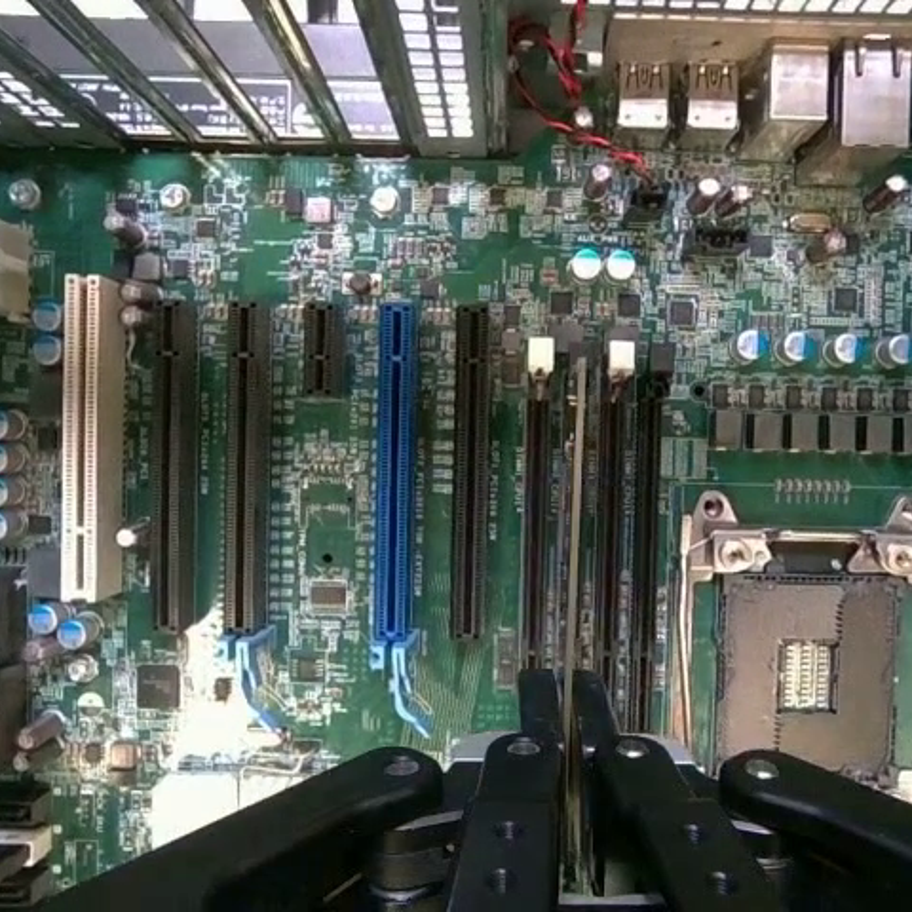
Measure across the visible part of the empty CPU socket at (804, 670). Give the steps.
Actual span: about 4.8 cm
Opposite edges: (723, 663), (892, 678)
Span in pixels = sqrt((892 - 723)^2 + (678 - 663)^2) = 170 px
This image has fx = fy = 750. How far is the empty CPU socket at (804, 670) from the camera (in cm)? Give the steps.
Depth = focal length * actual span / span in pixels = 750 * 4.8 / 170 = 21.2 cm
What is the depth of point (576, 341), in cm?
20.5
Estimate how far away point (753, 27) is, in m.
0.17
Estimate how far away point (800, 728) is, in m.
0.21
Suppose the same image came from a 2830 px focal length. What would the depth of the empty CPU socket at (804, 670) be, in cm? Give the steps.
Depth = focal length * actual span / span in pixels = 2830 * 4.8 / 170 = 79.9 cm
